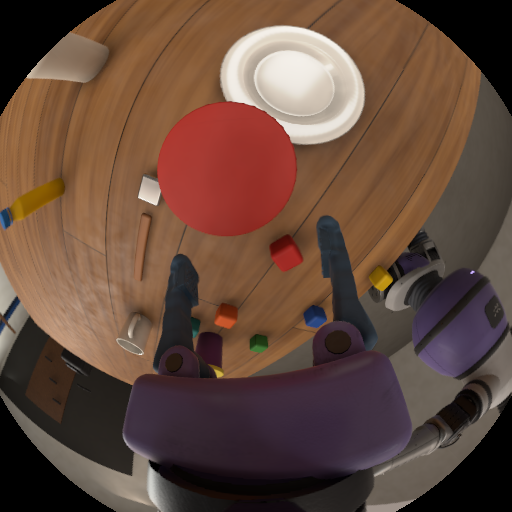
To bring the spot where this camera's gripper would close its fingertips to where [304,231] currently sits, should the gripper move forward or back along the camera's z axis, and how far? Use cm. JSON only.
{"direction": "forward", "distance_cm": 10.2}

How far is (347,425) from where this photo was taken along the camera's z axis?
2.1 centimetres

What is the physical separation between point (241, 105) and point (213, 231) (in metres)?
0.063

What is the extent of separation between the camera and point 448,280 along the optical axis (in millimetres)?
310

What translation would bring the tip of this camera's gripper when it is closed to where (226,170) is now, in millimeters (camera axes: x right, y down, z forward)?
(-11, -33, -64)

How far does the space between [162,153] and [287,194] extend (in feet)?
0.208

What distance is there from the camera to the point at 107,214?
20.3 centimetres

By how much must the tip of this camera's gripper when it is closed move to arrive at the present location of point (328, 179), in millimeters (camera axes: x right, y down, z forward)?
(95, -92, 60)

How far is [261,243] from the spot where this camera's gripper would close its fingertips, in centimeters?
11.2

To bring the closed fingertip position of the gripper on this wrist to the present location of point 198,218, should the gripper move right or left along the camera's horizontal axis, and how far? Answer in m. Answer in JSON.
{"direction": "left", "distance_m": 0.026}

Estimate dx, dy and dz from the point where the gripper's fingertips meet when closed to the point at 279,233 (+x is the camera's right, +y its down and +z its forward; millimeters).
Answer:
(35, -26, 103)

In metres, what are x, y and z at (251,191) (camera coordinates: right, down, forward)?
(-0.002, -0.030, 0.078)

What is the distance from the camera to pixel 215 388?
0.123ft

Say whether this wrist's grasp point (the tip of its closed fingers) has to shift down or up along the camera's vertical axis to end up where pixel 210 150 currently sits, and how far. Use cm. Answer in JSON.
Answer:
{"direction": "up", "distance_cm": 4.1}

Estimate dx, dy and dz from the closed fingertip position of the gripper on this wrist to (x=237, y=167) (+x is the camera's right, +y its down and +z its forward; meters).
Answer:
(-0.006, -0.034, -0.064)

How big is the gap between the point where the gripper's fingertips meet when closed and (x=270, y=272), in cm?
14.7

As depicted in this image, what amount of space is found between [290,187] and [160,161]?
0.209ft

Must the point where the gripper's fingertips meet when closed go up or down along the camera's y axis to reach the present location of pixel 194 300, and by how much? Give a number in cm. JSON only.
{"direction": "down", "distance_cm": 3.6}

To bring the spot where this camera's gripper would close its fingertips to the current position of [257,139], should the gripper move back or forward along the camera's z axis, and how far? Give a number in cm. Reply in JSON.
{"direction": "back", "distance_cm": 7.1}

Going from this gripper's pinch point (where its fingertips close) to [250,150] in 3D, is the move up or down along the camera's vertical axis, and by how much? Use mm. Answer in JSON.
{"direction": "up", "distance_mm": 41}
